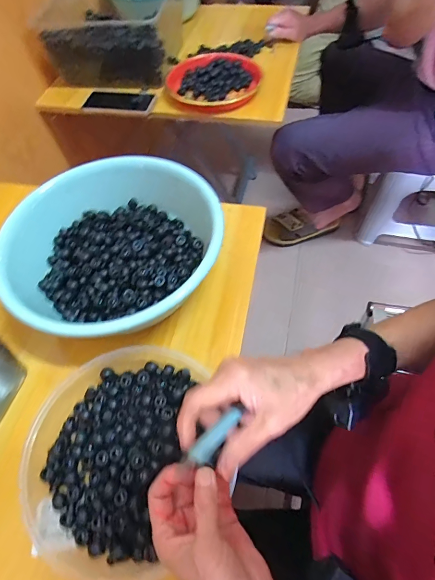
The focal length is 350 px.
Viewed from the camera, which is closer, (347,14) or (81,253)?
(81,253)

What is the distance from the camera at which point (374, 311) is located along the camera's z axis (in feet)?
2.308

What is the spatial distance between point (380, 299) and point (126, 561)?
107.7 centimetres

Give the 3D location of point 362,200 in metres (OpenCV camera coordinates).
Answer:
(0.509, -0.314, 1.232)

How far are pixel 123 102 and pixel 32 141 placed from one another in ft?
0.899

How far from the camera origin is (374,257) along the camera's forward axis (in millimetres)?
1187

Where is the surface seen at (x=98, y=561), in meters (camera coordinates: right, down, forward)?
(-0.118, 0.269, 0.347)

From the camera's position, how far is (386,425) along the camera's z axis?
30.0cm

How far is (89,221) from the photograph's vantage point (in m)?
0.583

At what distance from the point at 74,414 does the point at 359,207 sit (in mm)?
1144

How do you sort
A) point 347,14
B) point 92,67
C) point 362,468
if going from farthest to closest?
point 347,14, point 92,67, point 362,468

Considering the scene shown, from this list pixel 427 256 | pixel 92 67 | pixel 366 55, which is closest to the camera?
pixel 92 67

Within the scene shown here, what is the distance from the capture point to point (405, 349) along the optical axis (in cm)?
33.0

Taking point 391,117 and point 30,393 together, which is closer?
point 30,393

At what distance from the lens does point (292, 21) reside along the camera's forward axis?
2.954ft

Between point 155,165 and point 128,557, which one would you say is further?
point 155,165

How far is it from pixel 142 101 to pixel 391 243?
0.880 metres

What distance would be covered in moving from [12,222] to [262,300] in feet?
2.833

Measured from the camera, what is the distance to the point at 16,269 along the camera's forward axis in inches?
18.96

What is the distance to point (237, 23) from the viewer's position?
113.7 cm

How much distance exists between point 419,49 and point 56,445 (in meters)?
1.277

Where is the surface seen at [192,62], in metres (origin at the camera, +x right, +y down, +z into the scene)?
(-0.061, -0.565, 0.874)

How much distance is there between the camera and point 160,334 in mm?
579
